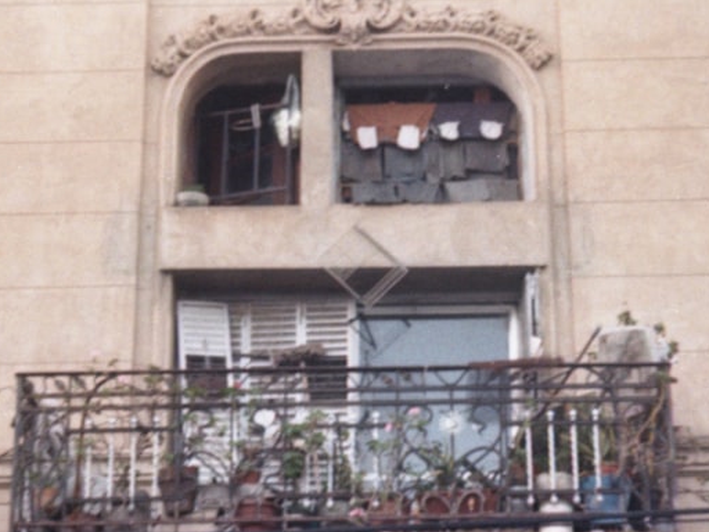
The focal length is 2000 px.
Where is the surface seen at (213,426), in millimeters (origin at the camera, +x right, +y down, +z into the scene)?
(-839, 955, 11968)

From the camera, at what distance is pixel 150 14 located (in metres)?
13.8

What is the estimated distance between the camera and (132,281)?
42.7 feet

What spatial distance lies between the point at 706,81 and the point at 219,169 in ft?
11.4

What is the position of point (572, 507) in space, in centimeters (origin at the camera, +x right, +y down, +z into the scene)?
(125, 139, 1149)

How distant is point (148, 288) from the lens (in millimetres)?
13095

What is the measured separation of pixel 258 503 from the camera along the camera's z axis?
38.3 ft

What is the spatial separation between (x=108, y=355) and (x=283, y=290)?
138 centimetres

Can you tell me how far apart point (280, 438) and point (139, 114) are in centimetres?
281

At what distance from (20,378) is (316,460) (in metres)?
1.81

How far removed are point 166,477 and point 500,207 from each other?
2.96 meters

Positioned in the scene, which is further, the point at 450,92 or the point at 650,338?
the point at 450,92

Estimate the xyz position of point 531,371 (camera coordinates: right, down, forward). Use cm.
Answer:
(107, 64, 1210)

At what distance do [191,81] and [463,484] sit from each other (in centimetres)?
370

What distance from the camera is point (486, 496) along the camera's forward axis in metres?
11.6

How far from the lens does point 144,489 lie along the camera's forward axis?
40.2 feet

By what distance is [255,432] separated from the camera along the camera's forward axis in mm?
11932

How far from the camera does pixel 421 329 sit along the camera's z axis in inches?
533

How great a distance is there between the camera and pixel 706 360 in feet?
41.4
